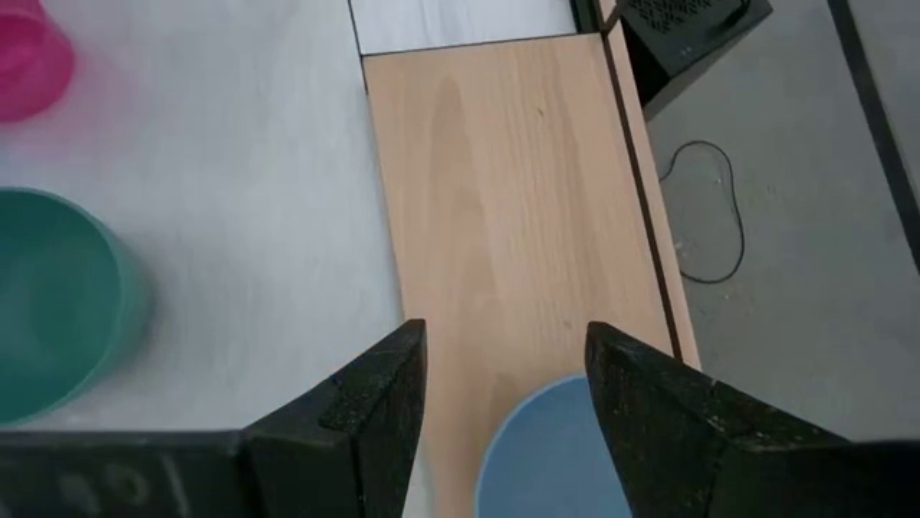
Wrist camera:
Euclidean distance, fingertips → the teal bowl at (72, 279)?

15.6 inches.

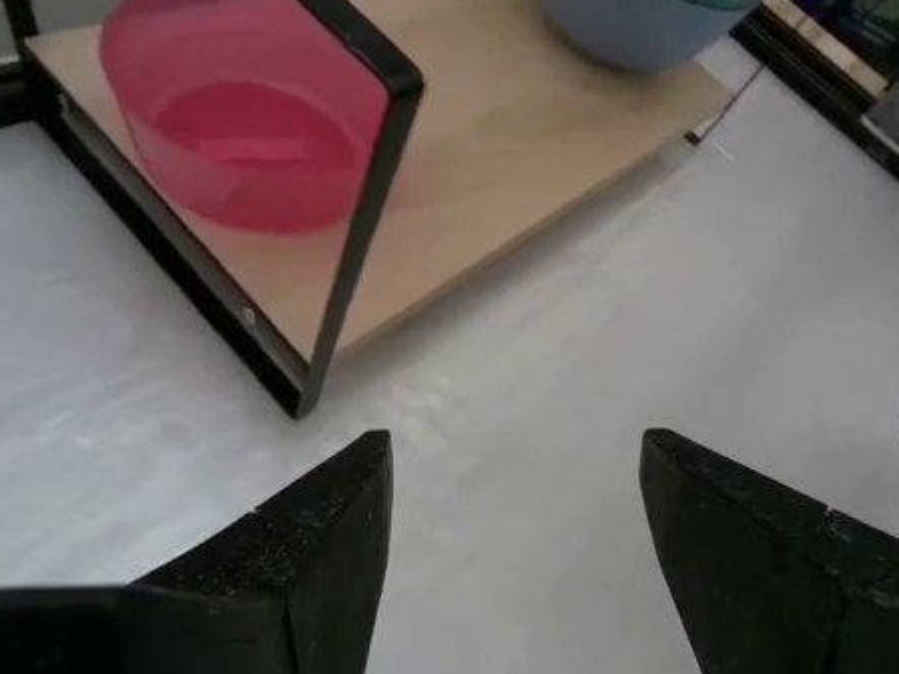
Euclidean distance, fingertips → the grey-blue bowl at (643, 23)?

14.2 inches.

